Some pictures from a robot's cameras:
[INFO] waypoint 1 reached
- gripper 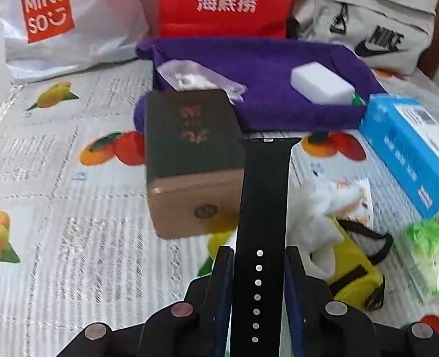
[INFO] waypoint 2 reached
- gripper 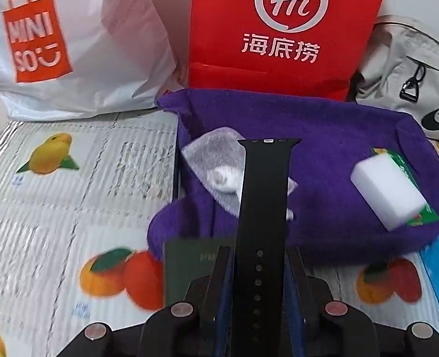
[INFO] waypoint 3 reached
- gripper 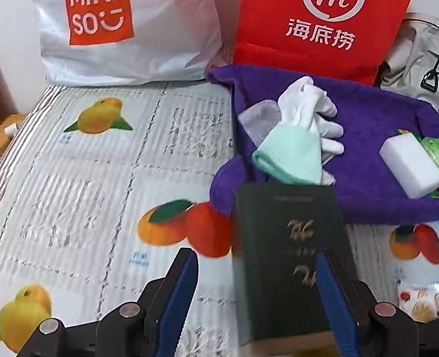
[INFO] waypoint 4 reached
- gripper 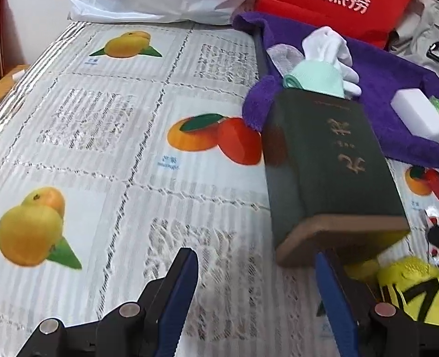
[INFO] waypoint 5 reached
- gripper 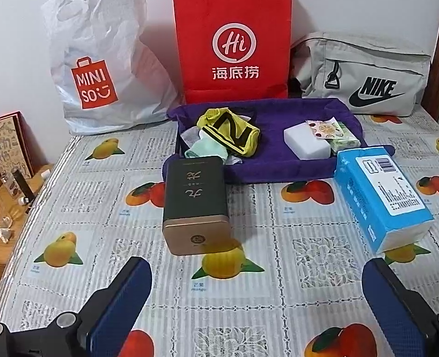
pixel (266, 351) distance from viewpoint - 257 millimetres.
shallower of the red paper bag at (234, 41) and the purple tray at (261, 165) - The purple tray.
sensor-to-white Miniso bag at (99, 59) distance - 448 millimetres.
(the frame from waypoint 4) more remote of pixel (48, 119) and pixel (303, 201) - Pixel (48, 119).
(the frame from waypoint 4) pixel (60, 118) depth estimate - 229 millimetres.
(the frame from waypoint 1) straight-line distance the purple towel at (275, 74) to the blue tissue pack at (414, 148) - 242 millimetres.
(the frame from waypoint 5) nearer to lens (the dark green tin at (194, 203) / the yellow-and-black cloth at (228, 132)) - The dark green tin.
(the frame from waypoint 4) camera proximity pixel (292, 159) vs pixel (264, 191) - Pixel (292, 159).
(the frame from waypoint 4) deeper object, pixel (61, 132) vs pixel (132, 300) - Pixel (61, 132).
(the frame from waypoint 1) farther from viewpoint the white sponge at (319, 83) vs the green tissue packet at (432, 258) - The white sponge.
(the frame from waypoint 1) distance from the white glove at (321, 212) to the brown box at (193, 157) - 98 millimetres.
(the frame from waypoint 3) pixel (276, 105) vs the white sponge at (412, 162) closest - The white sponge at (412, 162).
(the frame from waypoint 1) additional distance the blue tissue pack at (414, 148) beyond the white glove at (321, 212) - 56 millimetres.
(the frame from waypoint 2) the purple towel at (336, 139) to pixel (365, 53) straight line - 153 millimetres.
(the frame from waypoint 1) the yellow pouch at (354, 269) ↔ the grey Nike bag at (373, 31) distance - 463 millimetres.
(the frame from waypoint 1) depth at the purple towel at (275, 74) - 412 millimetres.
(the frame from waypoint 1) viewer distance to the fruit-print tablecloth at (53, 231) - 218 millimetres.
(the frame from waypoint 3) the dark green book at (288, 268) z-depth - 165 millimetres.
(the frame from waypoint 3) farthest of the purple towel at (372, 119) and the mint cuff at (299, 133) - The purple towel.
